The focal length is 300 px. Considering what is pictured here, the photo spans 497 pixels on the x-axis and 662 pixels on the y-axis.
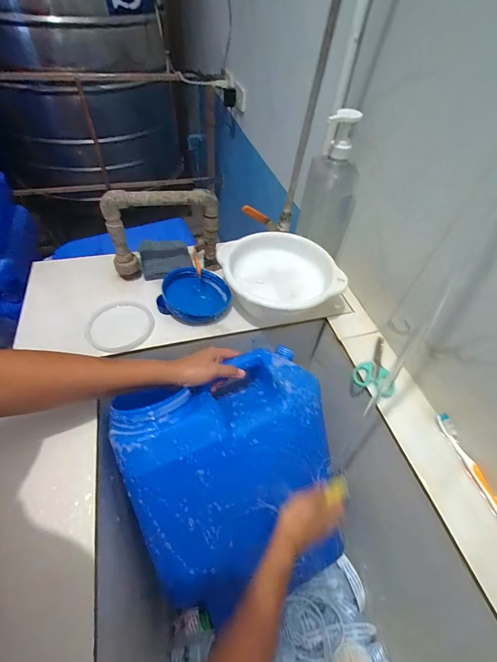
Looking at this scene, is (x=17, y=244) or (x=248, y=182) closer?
(x=17, y=244)

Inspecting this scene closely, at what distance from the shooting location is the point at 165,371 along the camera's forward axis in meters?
0.426

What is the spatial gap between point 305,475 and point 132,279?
48.5 cm

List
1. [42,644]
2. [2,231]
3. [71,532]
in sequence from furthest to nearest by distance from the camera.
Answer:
[2,231] → [71,532] → [42,644]

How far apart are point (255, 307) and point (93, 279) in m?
0.340

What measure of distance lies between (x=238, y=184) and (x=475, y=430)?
140.0cm

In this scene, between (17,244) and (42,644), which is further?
(17,244)

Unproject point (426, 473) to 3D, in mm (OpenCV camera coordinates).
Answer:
(248, 199, 420)

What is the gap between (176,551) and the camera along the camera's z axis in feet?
1.349

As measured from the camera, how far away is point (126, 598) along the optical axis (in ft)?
1.281

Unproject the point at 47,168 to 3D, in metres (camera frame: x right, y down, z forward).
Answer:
(-1.114, -0.898, 1.661)

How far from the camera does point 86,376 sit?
1.209 feet

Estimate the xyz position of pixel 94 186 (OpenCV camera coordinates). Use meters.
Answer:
(-0.835, -0.783, 1.631)

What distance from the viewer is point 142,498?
0.388 metres

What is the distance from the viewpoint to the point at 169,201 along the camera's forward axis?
1.713ft

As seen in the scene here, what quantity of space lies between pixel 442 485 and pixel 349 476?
21.3 centimetres

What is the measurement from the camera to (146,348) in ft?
1.682

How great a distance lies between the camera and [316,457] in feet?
1.578

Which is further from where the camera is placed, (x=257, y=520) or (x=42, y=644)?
(x=257, y=520)

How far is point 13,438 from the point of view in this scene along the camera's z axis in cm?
39.9

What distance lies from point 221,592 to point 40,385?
388 millimetres

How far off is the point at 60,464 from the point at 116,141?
180.8 cm

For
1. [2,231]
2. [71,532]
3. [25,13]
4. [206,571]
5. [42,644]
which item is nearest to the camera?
[42,644]
